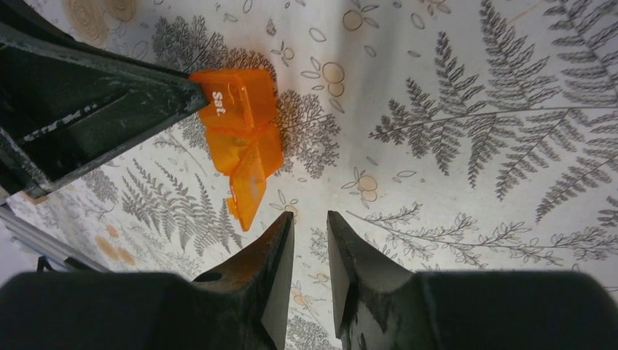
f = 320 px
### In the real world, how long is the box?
0.068 m

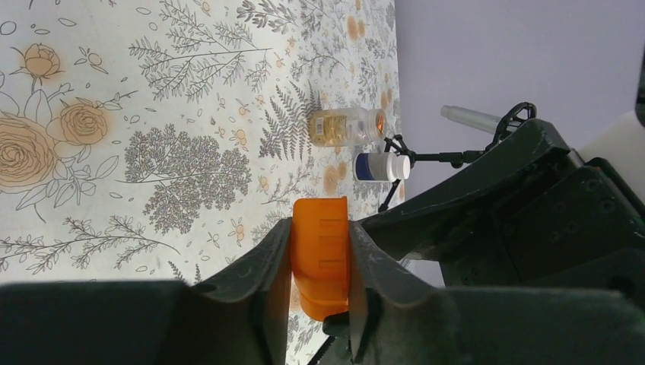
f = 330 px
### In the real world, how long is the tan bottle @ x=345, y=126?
0.102 m

